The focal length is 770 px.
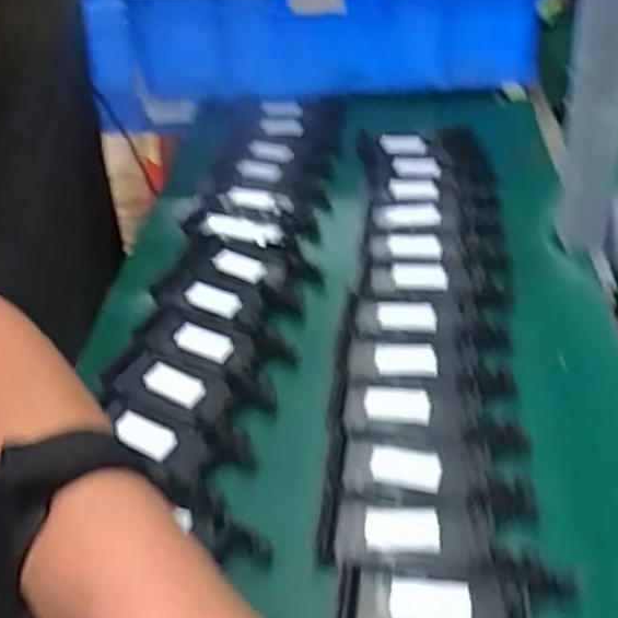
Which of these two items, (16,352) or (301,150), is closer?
(16,352)

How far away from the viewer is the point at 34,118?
0.628 metres

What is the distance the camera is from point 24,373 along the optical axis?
30.1cm

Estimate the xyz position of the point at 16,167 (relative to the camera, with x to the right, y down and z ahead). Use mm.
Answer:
(-250, -121, 657)

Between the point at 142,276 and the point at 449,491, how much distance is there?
268 millimetres

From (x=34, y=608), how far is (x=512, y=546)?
210 millimetres

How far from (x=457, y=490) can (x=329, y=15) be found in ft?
1.639

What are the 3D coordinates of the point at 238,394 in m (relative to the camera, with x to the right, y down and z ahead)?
(-0.041, 0.049, 0.461)

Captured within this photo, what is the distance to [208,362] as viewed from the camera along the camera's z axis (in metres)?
0.485

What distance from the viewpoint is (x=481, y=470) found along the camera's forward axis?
1.329 feet

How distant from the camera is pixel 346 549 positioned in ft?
1.249

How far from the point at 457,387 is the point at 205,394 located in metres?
0.148

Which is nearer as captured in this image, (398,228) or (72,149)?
(398,228)

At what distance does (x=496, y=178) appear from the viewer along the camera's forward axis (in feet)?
2.017

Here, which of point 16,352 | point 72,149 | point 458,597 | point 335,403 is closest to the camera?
point 16,352

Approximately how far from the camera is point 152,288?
543 mm

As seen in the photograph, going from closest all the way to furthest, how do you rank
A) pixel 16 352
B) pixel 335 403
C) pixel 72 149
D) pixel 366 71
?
pixel 16 352 → pixel 335 403 → pixel 72 149 → pixel 366 71

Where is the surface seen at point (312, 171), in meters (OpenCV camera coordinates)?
(0.003, -0.123, 0.680)

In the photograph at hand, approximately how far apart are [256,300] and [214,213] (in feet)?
0.395

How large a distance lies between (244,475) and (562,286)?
252mm

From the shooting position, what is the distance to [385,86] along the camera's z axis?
77.1cm

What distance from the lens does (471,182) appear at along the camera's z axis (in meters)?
0.621

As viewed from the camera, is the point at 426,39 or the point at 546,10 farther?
the point at 546,10
